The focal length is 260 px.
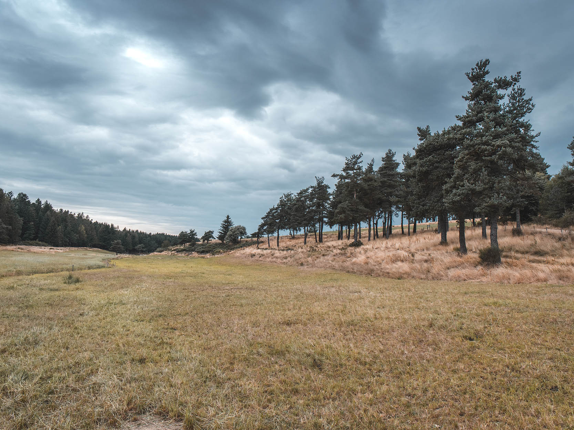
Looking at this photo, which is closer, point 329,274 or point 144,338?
point 144,338

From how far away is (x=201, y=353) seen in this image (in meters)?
6.35

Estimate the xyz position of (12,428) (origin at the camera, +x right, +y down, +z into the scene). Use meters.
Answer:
(-3.83, 2.99, 3.55)

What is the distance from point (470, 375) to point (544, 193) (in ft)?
215

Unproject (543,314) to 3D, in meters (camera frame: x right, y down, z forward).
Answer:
(7.85, 3.06, 8.20)

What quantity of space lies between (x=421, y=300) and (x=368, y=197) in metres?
35.7

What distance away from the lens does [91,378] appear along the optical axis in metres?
4.94

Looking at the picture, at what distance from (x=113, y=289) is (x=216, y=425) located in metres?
13.9

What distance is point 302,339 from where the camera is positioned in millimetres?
7222

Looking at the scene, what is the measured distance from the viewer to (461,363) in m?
5.69

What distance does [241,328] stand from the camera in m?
8.28

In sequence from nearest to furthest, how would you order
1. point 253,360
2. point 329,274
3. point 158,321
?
point 253,360
point 158,321
point 329,274

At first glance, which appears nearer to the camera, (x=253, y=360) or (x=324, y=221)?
(x=253, y=360)

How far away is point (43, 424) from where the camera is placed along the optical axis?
367 cm

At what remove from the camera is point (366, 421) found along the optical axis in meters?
4.04

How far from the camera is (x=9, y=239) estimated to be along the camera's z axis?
75017 millimetres

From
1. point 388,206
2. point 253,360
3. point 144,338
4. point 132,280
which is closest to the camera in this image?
point 253,360

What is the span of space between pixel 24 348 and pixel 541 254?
2985cm

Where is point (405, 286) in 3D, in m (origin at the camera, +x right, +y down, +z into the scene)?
(7.02, 4.29, 15.73)

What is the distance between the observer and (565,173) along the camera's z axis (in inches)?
1780

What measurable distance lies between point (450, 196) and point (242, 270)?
21431 mm

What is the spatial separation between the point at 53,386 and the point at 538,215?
71.7 meters
